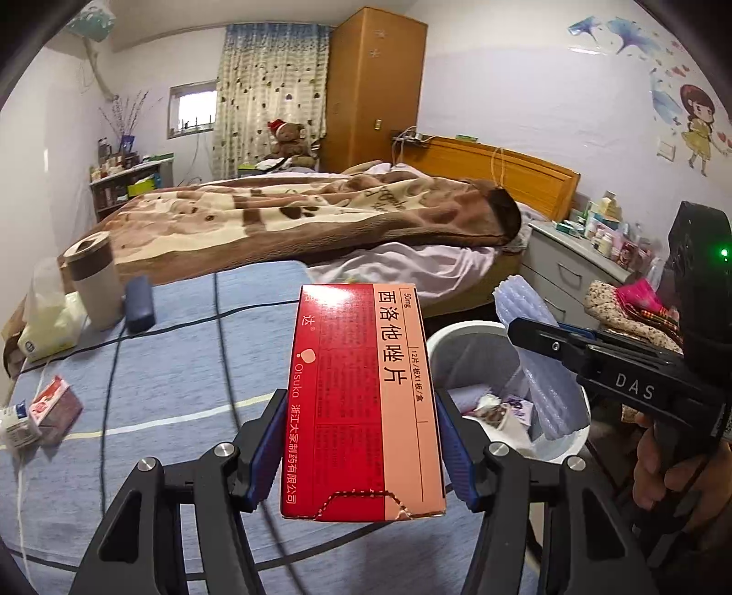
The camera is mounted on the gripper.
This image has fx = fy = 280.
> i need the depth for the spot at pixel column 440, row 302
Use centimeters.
~77.5 cm
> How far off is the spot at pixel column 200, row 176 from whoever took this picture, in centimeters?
~197.6 cm
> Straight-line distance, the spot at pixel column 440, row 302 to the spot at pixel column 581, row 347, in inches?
~26.8 in
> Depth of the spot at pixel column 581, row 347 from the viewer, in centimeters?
~10.7 cm
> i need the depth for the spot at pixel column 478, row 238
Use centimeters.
~79.6 cm
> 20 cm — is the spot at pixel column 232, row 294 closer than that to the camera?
Nope
